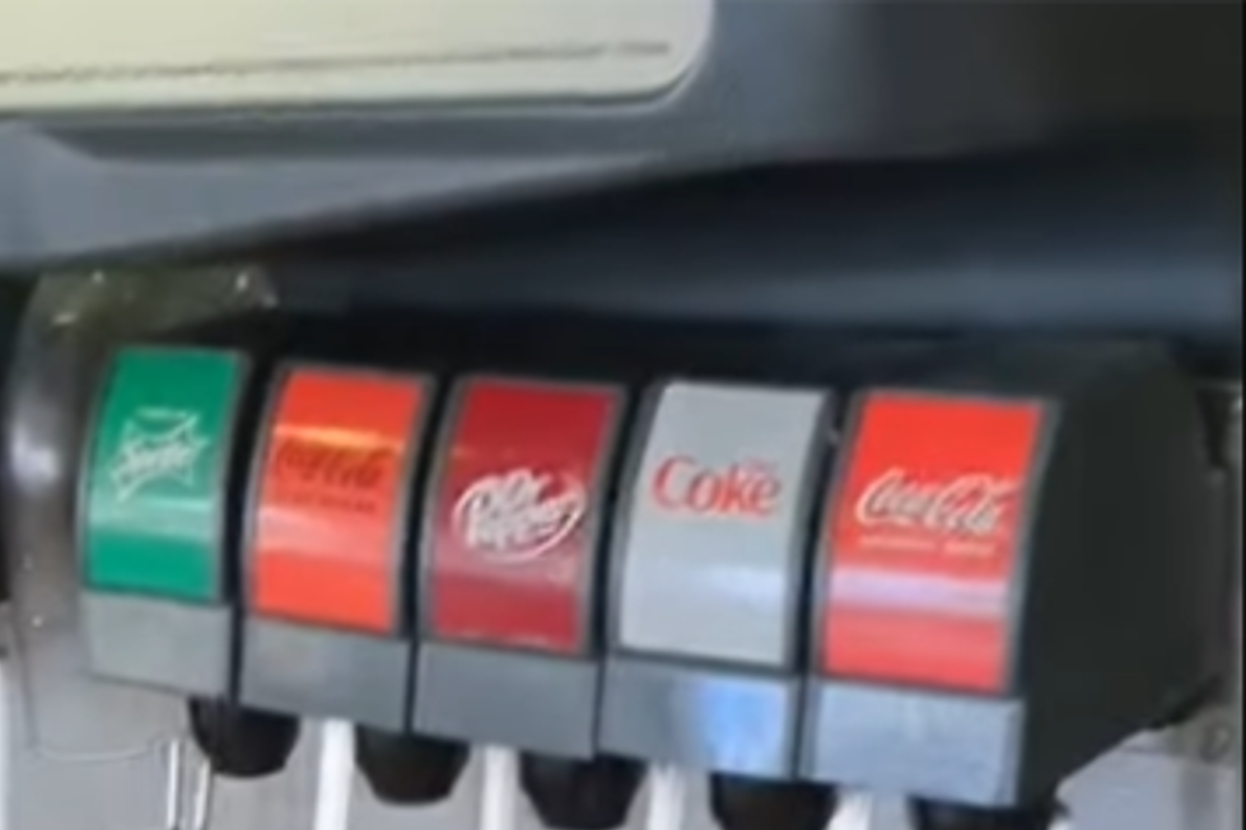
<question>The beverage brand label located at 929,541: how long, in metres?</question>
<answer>0.078</answer>
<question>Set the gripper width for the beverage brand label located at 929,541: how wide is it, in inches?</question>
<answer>2.1</answer>
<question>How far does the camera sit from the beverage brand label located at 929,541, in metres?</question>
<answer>1.392</answer>
